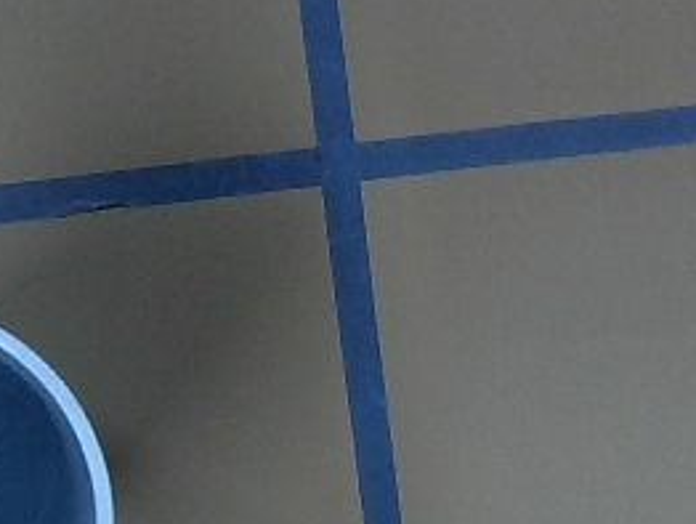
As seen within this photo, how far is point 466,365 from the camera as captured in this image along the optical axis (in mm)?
324

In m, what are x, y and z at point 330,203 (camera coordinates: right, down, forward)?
(-0.005, -0.015, 0.321)

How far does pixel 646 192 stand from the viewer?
335mm

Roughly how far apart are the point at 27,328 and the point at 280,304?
0.065 meters

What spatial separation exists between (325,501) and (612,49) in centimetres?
13.9

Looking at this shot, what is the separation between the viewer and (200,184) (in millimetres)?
316

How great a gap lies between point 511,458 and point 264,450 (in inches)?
2.55

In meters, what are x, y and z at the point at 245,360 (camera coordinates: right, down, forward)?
(-0.026, 0.025, 0.314)

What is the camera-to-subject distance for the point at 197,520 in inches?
12.20

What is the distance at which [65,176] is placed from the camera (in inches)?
12.21

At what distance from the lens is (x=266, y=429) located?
0.314 m

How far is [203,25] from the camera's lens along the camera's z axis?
31.8 centimetres

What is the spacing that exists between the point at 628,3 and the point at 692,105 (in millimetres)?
31

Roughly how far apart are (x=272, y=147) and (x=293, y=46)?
2.6cm

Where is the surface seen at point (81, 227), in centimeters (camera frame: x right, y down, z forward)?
(-6.8, -0.9, 31.0)

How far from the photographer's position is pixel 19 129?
309mm

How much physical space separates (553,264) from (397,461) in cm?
6.5

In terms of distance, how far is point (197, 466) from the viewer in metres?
0.311
